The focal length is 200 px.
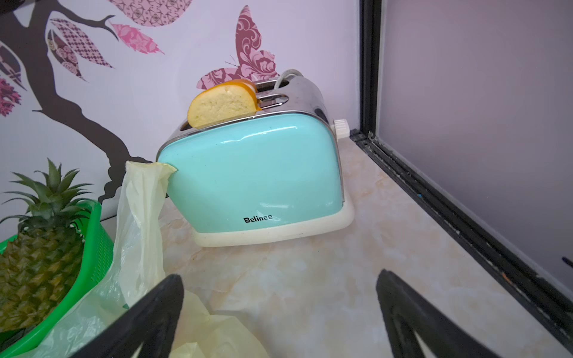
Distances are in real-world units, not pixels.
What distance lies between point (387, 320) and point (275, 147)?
0.584 ft

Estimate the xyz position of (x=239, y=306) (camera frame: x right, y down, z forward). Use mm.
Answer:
(-54, 170, 271)

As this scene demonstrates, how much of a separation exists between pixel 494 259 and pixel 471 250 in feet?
0.077

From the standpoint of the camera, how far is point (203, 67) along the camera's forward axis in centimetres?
41.7

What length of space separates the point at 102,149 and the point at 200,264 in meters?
0.357

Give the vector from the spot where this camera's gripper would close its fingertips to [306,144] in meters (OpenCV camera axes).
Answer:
(0.031, -0.080, 0.135)

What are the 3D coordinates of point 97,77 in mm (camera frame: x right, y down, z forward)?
(-355, -172, 390)

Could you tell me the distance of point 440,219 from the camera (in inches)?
12.00

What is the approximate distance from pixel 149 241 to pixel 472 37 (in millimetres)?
438

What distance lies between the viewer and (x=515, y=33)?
0.688ft

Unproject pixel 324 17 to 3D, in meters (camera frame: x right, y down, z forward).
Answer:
(0.093, -0.295, 0.410)

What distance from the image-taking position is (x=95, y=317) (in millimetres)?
233

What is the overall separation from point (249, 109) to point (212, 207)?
13.9 cm

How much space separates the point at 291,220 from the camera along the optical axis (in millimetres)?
296

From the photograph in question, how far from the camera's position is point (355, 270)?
26.9 centimetres

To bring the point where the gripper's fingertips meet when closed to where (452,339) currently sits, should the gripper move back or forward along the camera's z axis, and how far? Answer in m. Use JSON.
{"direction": "back", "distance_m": 0.037}

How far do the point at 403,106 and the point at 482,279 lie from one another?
298mm

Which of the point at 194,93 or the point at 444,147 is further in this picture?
the point at 194,93

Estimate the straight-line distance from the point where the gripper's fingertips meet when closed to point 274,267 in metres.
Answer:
0.219

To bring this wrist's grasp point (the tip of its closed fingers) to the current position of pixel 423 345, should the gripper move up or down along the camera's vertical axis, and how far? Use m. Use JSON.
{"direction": "down", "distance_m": 0.049}

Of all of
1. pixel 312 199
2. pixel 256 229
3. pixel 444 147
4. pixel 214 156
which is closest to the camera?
pixel 214 156

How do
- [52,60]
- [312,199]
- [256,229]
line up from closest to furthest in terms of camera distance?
1. [312,199]
2. [256,229]
3. [52,60]

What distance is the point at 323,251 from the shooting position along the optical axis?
0.980 ft

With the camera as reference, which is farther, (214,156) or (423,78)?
(423,78)

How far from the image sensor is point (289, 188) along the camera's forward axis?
0.265 metres

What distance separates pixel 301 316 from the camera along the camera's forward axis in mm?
246

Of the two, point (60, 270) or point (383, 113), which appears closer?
point (60, 270)
